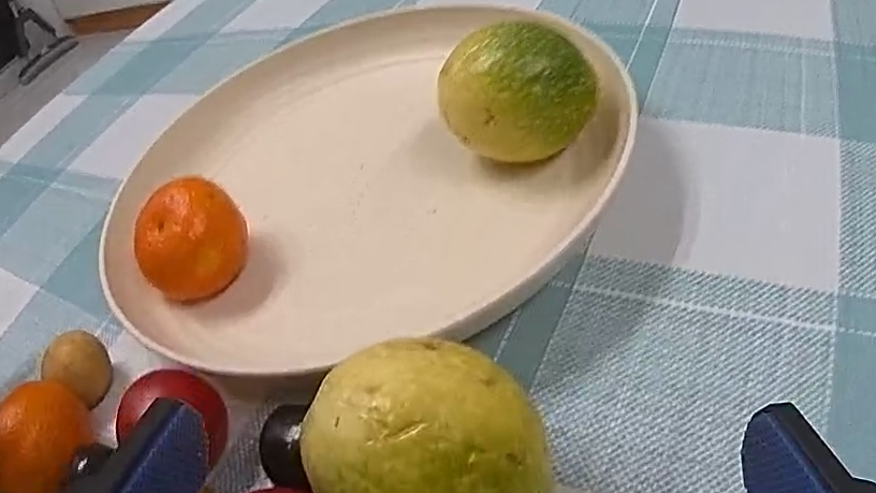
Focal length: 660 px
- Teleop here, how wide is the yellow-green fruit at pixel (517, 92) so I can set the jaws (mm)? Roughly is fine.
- 49 mm
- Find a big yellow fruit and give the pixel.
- (427, 450)
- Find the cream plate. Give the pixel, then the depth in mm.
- (334, 154), 258 mm
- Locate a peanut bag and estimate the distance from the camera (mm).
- I don't see any peanut bag in this image.
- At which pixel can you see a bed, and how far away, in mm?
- I don't see a bed.
